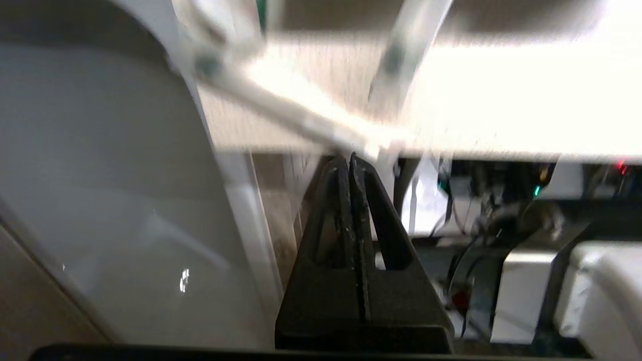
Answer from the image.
What distance is the spot at pixel <227, 43> from the camera at? In m, please. Format: JSON
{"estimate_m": 0.230}
What's the z-distance of the spot at pixel <587, 133> from the camera? In m, please. Format: JSON
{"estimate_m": 0.261}
From where this photo was taken, how far away is the spot at pixel <621, 18>? In m, please. Format: JSON
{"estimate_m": 0.214}
